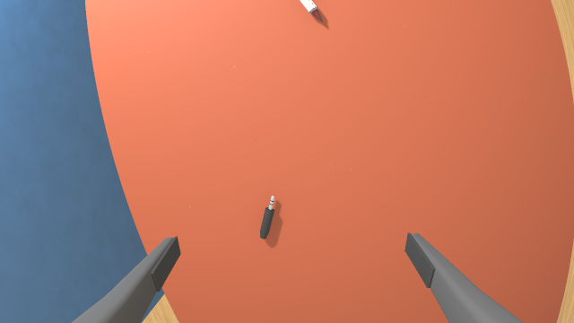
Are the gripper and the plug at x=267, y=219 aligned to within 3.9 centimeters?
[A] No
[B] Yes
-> [A] No
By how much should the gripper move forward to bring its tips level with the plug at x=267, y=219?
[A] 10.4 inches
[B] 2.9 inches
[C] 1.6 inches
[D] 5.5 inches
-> [D] 5.5 inches
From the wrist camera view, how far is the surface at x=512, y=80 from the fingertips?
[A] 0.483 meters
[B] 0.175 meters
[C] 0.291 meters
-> [C] 0.291 meters
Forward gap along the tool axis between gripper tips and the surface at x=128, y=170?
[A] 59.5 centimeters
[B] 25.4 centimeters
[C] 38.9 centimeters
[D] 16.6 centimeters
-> [D] 16.6 centimeters
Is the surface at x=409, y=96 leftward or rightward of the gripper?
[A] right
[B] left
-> [A] right
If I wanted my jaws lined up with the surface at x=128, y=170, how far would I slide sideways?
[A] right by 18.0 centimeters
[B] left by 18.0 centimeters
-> [B] left by 18.0 centimeters
